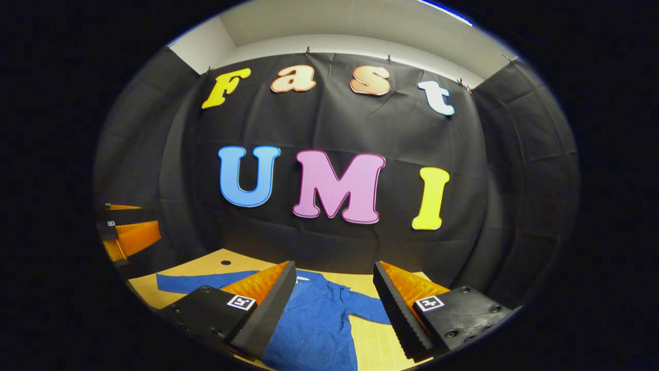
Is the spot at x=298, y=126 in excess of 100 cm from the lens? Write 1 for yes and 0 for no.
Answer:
0
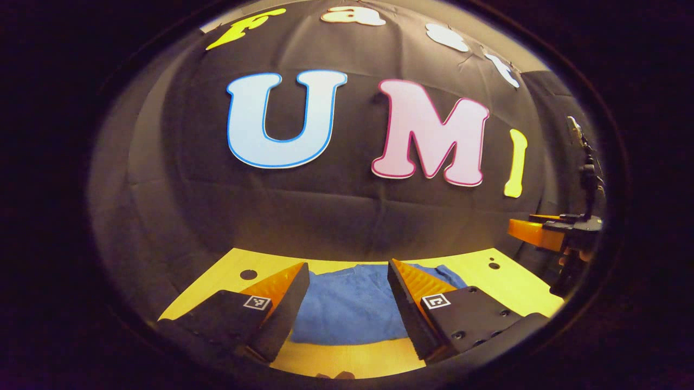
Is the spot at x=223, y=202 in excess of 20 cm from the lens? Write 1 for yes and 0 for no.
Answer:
1
